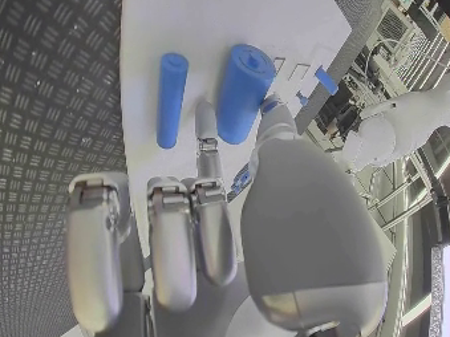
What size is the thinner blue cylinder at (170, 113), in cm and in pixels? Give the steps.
Actual size ~ 4.9 cm
Opposite edges: (168, 148), (175, 54)
Size in the image = sqrt((175 - 168)**2 + (148 - 54)**2) = 94 px
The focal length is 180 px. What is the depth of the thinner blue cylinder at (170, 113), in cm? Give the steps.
Distance from the camera = focal length * actual size / size in the image = 180 * 4.9 / 94 = 9.4 cm
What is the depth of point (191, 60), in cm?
10.1
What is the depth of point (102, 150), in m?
0.094
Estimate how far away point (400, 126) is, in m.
0.305
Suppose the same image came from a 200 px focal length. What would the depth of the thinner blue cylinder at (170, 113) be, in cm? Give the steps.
Distance from the camera = focal length * actual size / size in the image = 200 * 4.9 / 94 = 10.4 cm
